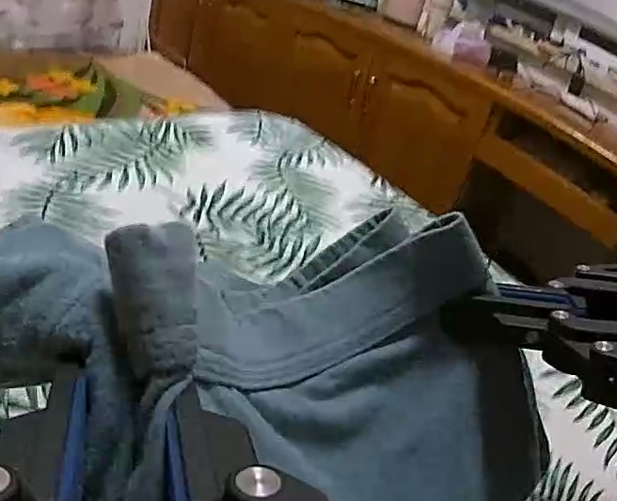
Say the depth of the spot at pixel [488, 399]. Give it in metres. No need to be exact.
0.21 m, roughly.
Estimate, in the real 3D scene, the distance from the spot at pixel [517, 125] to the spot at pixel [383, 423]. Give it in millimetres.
Around 1458 mm, point to point.
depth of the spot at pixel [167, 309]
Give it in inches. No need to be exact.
It's 4 in away.
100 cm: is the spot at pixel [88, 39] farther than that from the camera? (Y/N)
Y
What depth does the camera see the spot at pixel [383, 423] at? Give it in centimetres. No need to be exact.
It's about 18 cm away.
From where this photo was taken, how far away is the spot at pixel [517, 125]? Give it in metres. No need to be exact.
1.48 m from the camera.
